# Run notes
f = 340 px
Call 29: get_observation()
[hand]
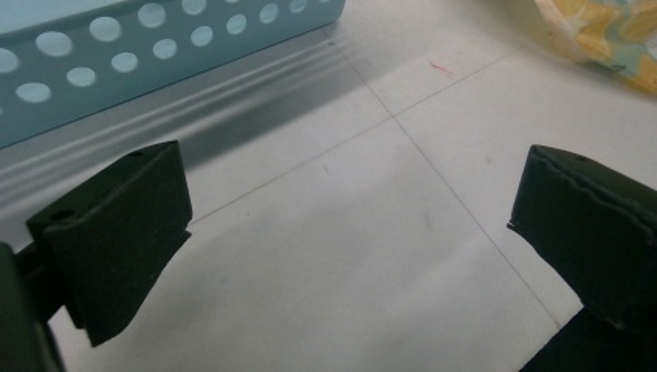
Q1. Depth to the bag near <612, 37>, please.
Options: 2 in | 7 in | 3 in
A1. 7 in

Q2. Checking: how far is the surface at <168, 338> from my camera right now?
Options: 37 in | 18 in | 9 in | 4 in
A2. 4 in

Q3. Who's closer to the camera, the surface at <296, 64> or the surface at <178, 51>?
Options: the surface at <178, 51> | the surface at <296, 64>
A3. the surface at <178, 51>

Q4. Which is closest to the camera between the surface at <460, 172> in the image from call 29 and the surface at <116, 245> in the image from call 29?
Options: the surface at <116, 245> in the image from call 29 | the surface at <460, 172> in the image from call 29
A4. the surface at <116, 245> in the image from call 29

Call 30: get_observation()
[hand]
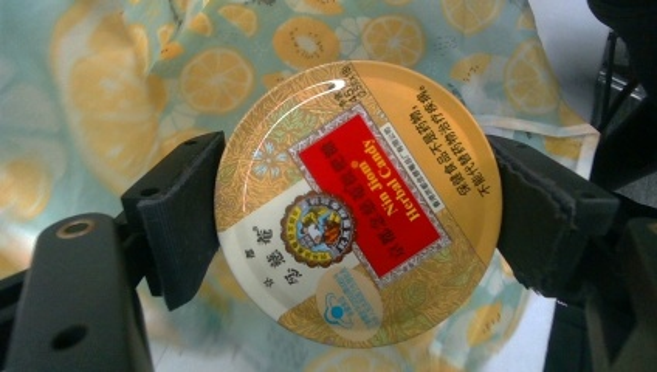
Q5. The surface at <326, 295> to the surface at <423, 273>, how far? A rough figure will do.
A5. 1 in

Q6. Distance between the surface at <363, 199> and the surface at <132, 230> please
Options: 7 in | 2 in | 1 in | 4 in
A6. 2 in

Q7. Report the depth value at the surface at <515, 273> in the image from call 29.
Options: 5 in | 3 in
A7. 5 in

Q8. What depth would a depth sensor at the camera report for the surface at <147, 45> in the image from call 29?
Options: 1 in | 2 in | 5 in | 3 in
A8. 5 in

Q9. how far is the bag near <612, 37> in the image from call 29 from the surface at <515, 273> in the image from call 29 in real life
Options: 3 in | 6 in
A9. 6 in

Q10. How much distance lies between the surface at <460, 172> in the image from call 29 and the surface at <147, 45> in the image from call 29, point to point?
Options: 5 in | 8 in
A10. 5 in

